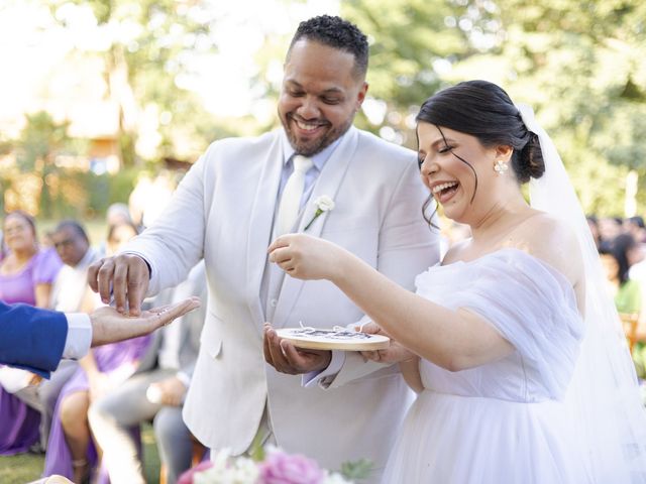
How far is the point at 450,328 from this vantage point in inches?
84.4

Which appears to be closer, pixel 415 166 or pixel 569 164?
pixel 415 166

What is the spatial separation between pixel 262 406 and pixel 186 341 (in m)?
2.58

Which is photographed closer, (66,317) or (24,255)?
(66,317)

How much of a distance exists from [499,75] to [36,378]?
15022 mm

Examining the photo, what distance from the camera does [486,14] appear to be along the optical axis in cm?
2439

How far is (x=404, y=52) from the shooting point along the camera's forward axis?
2481cm

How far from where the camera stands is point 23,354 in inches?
83.0

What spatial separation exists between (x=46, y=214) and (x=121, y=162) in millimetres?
5616

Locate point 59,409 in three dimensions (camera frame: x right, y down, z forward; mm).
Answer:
(-1940, 1235, 5621)

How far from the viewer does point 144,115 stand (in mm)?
32219

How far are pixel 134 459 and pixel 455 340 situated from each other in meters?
3.54

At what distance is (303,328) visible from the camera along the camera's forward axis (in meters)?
2.53

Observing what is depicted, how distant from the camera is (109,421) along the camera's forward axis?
5016 mm

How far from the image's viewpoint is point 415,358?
266cm

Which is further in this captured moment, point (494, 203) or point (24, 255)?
point (24, 255)

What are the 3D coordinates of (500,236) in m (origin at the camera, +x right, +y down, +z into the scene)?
(0.58, -0.02, 2.50)

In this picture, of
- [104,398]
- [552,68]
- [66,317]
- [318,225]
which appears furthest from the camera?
[552,68]

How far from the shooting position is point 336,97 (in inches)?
110

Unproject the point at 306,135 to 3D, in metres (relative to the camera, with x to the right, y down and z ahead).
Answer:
(-0.06, -0.40, 2.85)

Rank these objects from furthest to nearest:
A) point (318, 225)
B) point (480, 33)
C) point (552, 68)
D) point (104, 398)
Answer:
point (480, 33)
point (552, 68)
point (104, 398)
point (318, 225)

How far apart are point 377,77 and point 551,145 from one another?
2219 centimetres

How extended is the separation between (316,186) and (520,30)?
1734 centimetres
